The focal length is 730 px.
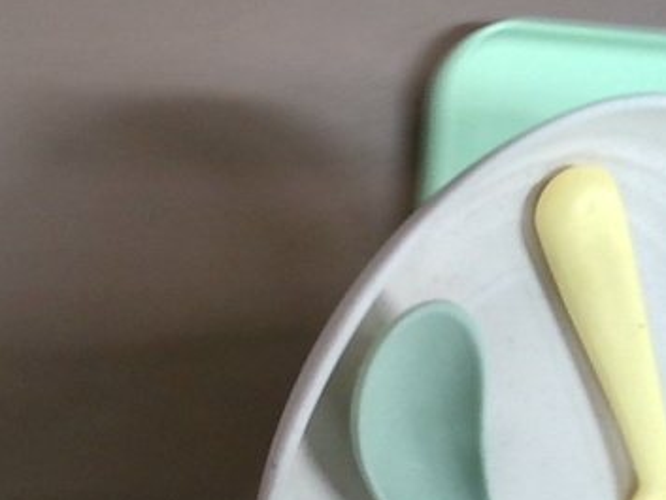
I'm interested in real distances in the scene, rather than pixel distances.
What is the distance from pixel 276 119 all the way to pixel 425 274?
13.4 centimetres

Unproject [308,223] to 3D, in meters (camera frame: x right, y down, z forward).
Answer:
(-0.010, -0.010, 0.295)

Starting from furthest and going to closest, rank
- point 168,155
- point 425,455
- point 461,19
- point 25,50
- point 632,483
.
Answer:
point 461,19, point 168,155, point 25,50, point 632,483, point 425,455

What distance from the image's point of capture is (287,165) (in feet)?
0.940

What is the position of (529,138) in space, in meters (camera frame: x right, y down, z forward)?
(0.042, -0.023, 0.161)

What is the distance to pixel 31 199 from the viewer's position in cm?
25.2

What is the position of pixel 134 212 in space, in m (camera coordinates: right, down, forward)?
(-0.072, -0.013, 0.267)

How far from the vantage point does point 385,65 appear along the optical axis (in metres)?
0.296

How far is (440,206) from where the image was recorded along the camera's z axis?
0.158 m

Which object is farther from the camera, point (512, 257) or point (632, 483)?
point (632, 483)

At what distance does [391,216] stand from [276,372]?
81 mm

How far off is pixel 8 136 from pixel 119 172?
38 mm

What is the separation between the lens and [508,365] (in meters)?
0.190

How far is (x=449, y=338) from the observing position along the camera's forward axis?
169mm

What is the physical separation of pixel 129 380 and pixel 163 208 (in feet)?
0.221

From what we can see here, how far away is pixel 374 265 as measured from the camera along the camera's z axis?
6.11 inches

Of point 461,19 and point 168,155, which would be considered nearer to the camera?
point 168,155

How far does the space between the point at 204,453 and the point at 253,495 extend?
0.102 feet

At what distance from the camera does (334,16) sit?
0.932ft

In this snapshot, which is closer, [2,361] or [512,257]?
[512,257]

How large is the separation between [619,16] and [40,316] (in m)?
0.275

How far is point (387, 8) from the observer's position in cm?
29.2

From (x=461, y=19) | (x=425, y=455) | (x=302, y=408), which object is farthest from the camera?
(x=461, y=19)
